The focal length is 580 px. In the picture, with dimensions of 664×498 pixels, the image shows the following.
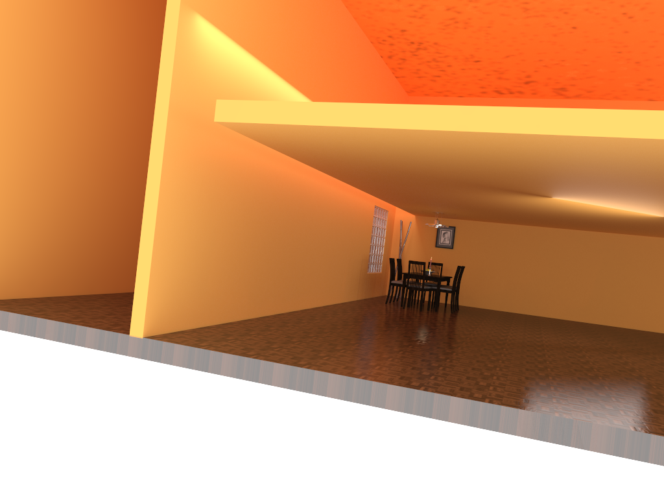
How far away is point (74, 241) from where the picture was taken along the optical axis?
6415mm

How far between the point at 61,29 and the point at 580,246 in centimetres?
922

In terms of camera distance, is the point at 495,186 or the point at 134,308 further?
the point at 495,186

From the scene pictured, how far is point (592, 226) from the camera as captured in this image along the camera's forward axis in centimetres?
975

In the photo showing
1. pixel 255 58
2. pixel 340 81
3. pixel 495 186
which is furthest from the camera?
pixel 340 81

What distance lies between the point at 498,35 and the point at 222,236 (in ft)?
17.7

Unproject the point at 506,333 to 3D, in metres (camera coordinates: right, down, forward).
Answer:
(2.30, 1.11, 7.55)

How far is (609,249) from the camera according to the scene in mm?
10685

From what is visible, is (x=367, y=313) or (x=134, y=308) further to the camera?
(x=367, y=313)

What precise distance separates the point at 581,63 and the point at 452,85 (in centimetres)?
250

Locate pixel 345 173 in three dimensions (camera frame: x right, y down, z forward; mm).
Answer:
(157, -852, 6485)

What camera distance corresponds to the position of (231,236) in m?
5.65

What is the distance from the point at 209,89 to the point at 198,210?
1.06 meters

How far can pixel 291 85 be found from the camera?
259 inches

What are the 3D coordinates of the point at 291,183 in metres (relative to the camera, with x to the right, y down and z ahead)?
(-0.48, -0.79, 6.86)

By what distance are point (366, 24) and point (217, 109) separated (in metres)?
4.90

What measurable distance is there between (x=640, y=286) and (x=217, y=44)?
8949 mm

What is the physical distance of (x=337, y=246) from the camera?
28.6 ft

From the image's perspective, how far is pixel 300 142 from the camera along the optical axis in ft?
15.9

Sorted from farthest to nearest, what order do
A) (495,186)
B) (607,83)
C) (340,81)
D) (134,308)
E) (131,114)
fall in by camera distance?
(607,83), (340,81), (131,114), (495,186), (134,308)

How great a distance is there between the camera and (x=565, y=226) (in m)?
10.4

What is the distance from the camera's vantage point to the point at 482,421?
3641 millimetres

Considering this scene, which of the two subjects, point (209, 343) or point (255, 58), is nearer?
point (209, 343)
